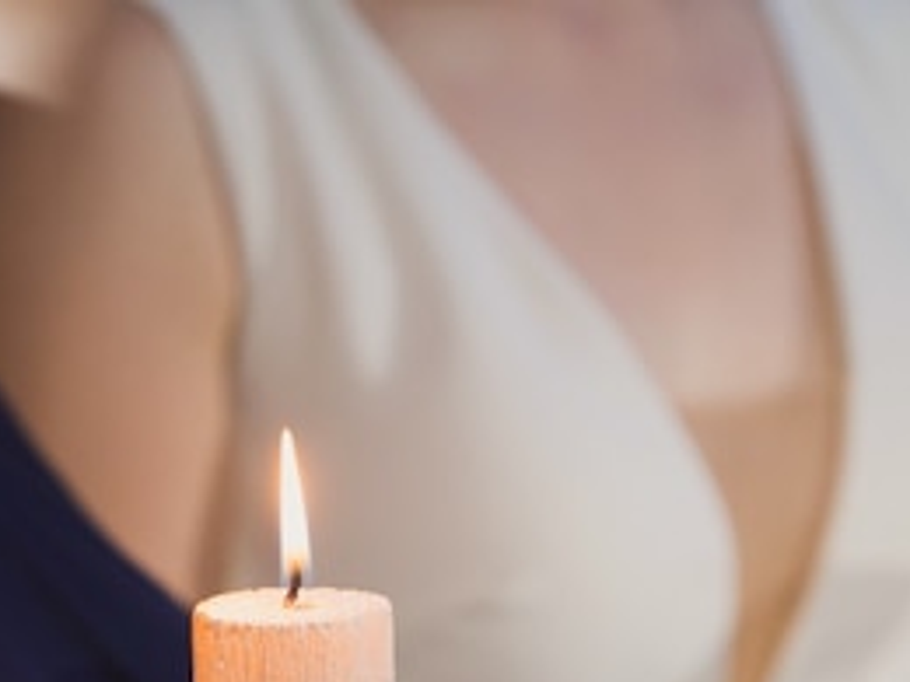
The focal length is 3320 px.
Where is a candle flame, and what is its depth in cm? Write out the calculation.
Pixel: (292, 522)
Endpoints: (288, 428), (295, 599)
Size in pixels = √((295 - 288)² + (599 - 428)²) = 171 px
True size ≈ 4.0 cm
Distance = focal length · true size / size in pixels = 3320 · 4.0 / 171 = 77.7 cm
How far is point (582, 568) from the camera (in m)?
1.08
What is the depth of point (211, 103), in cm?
104.1
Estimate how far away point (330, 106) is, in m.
1.08
